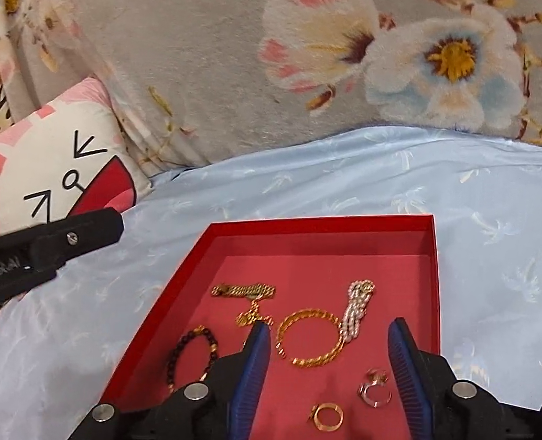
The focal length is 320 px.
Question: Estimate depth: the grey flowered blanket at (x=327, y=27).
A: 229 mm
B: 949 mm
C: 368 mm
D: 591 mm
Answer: C: 368 mm

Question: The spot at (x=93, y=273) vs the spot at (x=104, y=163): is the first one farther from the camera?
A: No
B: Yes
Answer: A: No

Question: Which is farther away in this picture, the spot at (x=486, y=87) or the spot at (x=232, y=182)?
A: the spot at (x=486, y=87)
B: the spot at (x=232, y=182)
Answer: B: the spot at (x=232, y=182)

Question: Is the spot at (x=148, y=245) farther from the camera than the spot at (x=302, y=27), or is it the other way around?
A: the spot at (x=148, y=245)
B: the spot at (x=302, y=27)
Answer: A: the spot at (x=148, y=245)

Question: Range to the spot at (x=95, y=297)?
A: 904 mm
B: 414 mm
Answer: B: 414 mm

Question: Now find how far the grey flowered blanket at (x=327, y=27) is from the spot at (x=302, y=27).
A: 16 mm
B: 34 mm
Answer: B: 34 mm

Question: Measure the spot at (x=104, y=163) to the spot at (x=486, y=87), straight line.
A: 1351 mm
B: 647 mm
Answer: B: 647 mm

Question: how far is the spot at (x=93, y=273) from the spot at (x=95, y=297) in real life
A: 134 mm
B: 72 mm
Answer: B: 72 mm

